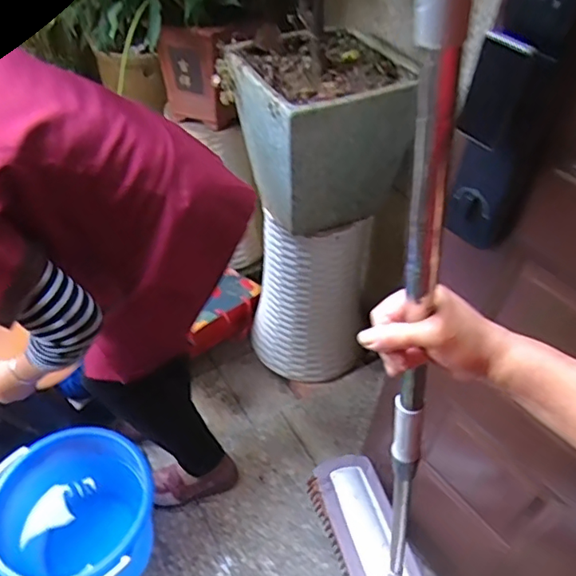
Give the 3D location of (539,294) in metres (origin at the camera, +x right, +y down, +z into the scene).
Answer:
(0.283, 0.008, 0.605)

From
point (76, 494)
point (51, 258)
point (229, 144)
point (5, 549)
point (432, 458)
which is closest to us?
point (51, 258)

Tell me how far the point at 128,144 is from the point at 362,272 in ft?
2.580

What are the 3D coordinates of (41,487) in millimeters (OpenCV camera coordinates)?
(-506, 411, 1106)

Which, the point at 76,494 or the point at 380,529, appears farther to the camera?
the point at 76,494

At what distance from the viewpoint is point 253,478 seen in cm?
137.4

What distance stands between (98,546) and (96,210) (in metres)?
0.892

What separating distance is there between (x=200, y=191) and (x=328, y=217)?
48.3cm

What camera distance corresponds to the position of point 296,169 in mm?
1075

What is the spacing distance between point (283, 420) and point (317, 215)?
0.608m

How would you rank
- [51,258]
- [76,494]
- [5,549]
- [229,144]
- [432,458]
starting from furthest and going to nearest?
[229,144]
[76,494]
[432,458]
[5,549]
[51,258]

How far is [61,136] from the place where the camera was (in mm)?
716

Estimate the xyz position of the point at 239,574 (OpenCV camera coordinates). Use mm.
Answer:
(-108, 645, 1208)

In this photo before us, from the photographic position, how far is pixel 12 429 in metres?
1.305

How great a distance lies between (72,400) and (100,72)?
4.349ft

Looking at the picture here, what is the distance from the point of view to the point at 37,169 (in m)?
0.686

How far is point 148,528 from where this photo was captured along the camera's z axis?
4.051 ft

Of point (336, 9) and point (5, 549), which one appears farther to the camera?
point (336, 9)

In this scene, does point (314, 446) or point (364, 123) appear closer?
point (364, 123)

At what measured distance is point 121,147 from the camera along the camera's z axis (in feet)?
2.545

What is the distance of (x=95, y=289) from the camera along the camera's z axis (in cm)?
87.1

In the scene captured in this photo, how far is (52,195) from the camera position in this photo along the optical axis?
2.363ft

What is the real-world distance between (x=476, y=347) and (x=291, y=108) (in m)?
0.661
